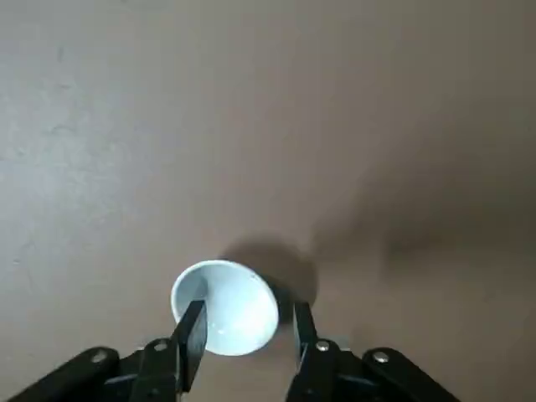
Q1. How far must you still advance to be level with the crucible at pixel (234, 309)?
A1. 52 millimeters

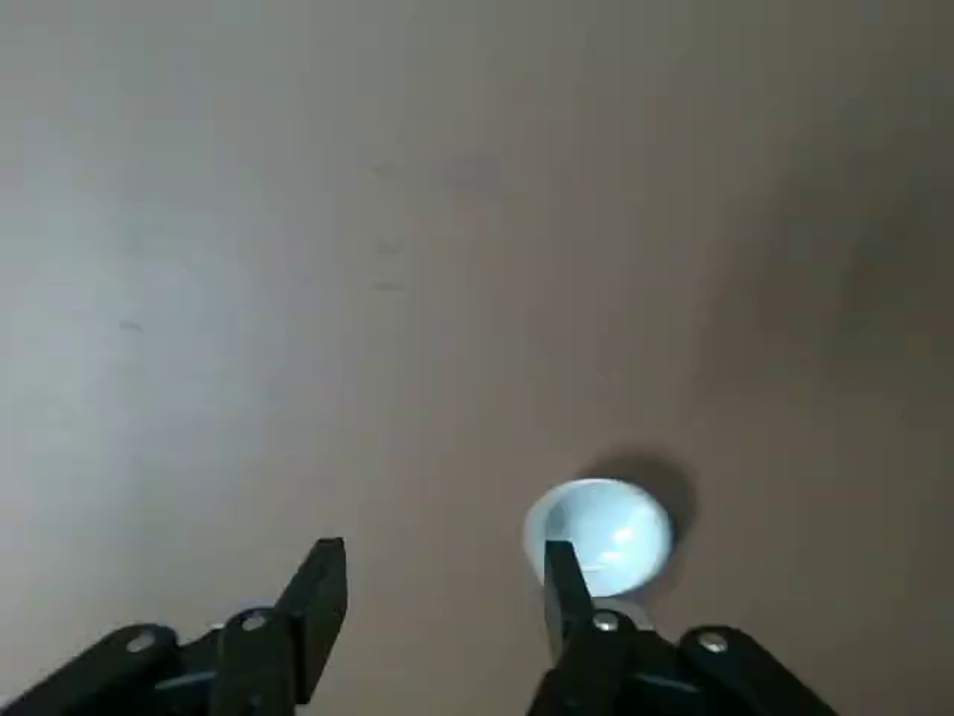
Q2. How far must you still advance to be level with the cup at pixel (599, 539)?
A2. 140 millimeters

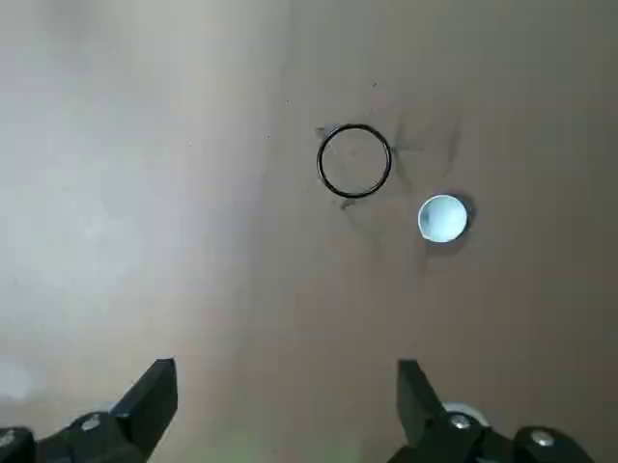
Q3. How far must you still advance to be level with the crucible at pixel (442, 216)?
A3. 382 millimeters

